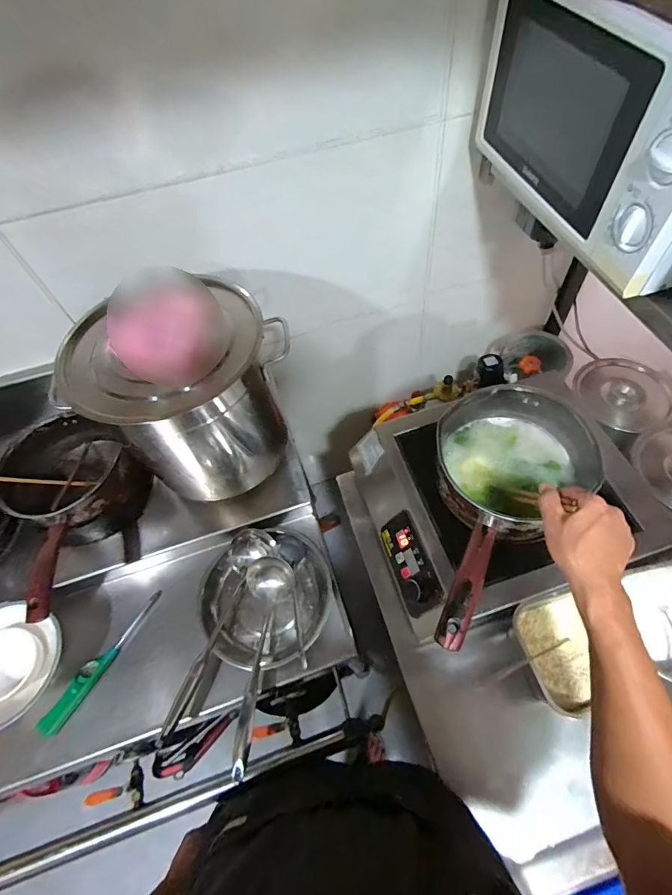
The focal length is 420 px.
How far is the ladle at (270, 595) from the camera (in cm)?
72.5
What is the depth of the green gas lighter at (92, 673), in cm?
76.1
